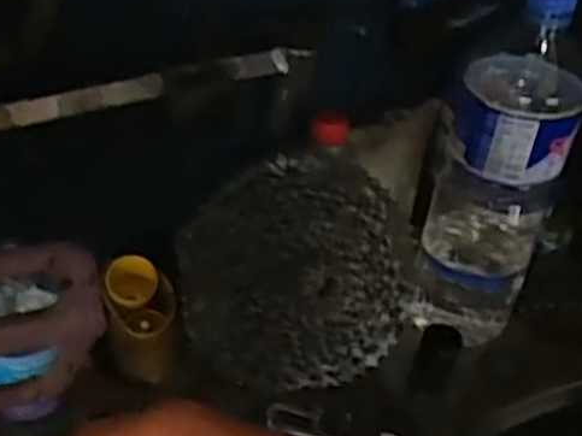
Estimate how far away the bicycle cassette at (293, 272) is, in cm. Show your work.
Edge pixels: (293, 153), (293, 391)
Actual size ≈ 19.2 cm
Apparent size = 391 − 153 = 238 px
Focal length ≈ 880 px
Depth = focal length × actual size / apparent size = 880 × 19.2 / 238 = 71.0 cm
